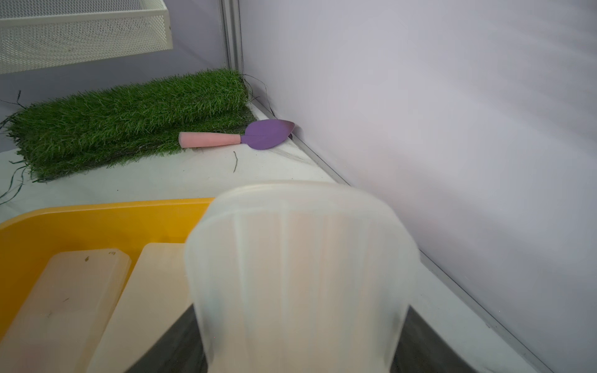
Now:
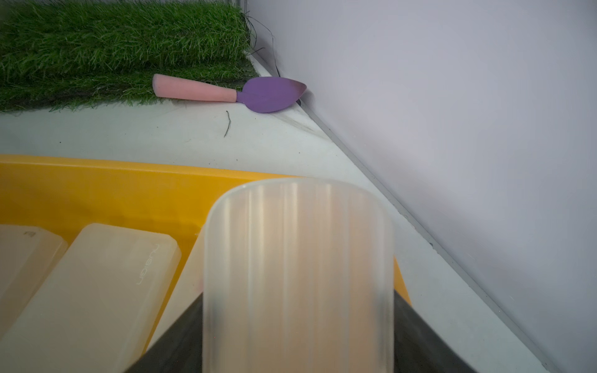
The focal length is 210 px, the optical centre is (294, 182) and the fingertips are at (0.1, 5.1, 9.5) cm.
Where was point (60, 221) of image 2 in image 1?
[128, 244]
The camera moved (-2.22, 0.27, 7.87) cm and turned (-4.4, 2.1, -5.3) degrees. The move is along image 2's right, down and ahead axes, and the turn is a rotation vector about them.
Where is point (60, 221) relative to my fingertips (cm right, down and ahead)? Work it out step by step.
Same point in image 1: (128, 244)
Lens distortion: small
Corrected for the turn = (128, 244) rotated by (4.4, -2.1, 5.3) degrees = (114, 212)
Shift in x = 114 − 60 = 54 px
Pixels from centre = 114 − 294 = -180 px
Depth = (focal length × move right − pixels from centre × move ahead) ÷ shift = (210 × (-2.22) − (-180) × 7.87) ÷ 54 = (-466.2 − (-1416.6)) ÷ 54 = 950.4 ÷ 54 = 17.6 cm
Right of the camera ≈ -19.7 cm
Down from the camera ≈ 3.1 cm
Offset = (right, down, depth) − fingertips = (-19.7, 3.1, 17.6) − (0.1, 5.1, 9.5) = (-19.8, -2.0, 8.1) cm
Is that point where the fingertips would close? no
